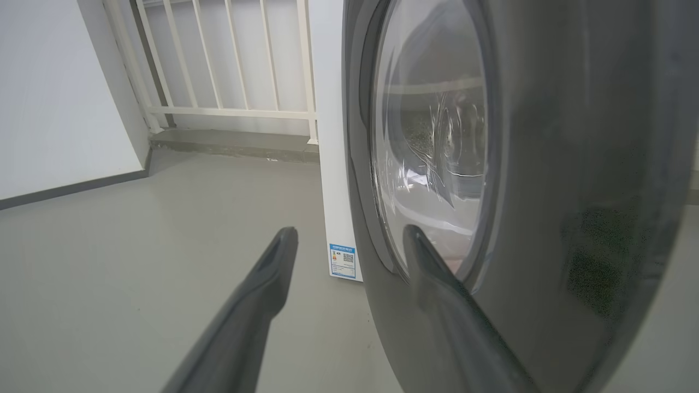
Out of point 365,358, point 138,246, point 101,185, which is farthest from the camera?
point 101,185

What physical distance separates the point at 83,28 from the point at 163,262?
37.39 inches

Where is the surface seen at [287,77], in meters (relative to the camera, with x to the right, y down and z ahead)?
(-0.290, -0.608, 1.216)

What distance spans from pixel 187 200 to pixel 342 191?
755 mm

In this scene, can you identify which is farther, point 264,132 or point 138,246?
point 264,132

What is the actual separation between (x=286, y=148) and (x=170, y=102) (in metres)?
0.680

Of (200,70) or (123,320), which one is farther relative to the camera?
(200,70)

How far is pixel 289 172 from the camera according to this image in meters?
1.219

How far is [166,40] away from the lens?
119.7cm

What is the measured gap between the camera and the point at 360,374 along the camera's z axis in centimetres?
52.0

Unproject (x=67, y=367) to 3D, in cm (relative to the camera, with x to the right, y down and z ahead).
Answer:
(-56.1, 31.4, 48.9)

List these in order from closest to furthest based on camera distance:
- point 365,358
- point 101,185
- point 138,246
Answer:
point 365,358 → point 138,246 → point 101,185

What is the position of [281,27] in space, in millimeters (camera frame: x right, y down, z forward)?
(-292, -772, 1105)

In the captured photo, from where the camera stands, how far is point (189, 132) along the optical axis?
145.9 centimetres

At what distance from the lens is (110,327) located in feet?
1.858

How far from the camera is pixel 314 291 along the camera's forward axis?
0.680 m

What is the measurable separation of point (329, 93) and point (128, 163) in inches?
46.22

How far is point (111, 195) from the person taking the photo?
1001 mm

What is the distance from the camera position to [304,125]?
1378 millimetres

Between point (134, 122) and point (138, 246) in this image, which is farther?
point (134, 122)

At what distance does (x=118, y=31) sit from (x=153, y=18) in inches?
6.59

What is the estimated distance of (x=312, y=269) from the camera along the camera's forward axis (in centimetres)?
73.8

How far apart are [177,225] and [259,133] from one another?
0.756m
